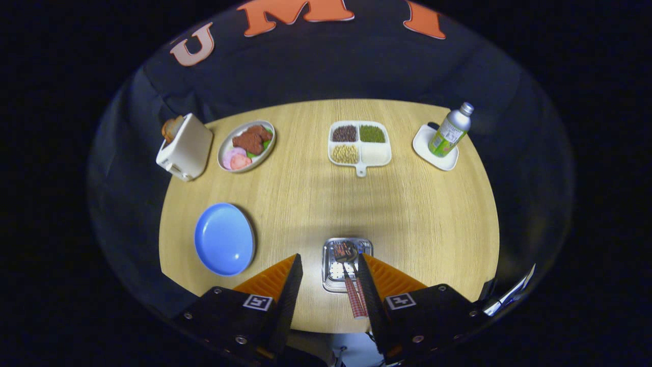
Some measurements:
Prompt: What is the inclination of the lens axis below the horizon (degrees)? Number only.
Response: 65

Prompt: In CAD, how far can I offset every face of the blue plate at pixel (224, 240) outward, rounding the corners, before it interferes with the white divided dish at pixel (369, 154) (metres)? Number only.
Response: 0.259

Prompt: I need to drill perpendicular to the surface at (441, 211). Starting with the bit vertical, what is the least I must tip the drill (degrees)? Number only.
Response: 0

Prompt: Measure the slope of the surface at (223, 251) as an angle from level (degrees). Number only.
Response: 6

